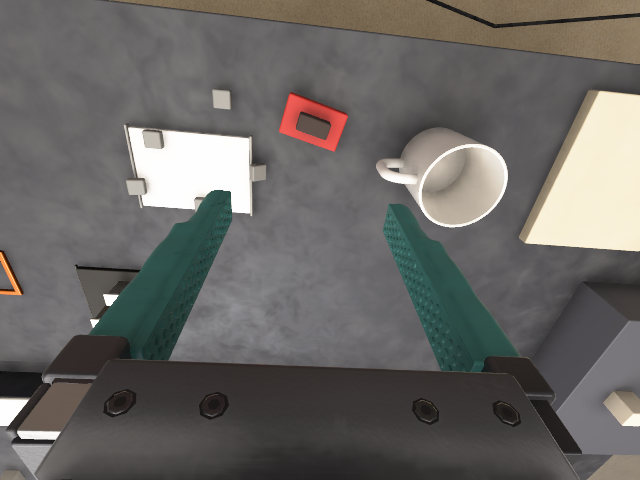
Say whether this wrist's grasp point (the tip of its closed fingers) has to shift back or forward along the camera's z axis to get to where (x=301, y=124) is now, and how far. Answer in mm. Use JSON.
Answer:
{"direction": "forward", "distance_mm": 175}

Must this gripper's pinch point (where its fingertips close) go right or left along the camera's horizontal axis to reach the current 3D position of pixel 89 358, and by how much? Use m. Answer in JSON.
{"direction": "left", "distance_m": 0.044}

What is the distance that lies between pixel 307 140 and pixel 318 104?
41 millimetres

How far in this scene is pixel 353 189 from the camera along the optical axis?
423 millimetres

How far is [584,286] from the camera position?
1.669 feet

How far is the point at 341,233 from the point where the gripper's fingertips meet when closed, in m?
0.291

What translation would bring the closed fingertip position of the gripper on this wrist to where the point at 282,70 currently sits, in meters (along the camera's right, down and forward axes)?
(-0.036, -0.172, 0.182)

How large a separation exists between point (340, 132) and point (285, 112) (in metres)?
0.066

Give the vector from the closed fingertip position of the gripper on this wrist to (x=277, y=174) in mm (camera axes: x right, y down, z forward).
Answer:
(-50, -70, 242)

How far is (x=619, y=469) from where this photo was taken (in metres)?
2.433

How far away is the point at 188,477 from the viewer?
0.146 ft

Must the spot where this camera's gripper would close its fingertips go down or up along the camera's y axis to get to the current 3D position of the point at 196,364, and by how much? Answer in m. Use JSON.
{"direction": "down", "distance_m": 0.039}

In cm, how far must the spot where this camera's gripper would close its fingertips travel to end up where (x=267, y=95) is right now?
25.2

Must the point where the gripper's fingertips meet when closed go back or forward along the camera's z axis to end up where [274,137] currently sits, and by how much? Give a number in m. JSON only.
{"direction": "forward", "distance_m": 0.218}

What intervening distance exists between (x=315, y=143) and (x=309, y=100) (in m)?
0.047

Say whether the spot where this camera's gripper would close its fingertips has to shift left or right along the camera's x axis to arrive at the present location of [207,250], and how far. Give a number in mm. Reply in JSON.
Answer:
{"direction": "left", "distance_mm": 38}

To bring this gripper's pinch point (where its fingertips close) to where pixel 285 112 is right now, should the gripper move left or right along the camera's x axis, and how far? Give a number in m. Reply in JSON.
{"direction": "left", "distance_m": 0.033}

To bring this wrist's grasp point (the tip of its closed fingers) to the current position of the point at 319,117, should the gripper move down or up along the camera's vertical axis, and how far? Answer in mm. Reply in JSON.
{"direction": "up", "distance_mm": 124}

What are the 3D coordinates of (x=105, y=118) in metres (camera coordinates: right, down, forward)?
(-0.250, -0.141, 0.369)

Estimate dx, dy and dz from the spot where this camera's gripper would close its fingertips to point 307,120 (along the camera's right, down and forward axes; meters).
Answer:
(-0.008, -0.114, 0.173)
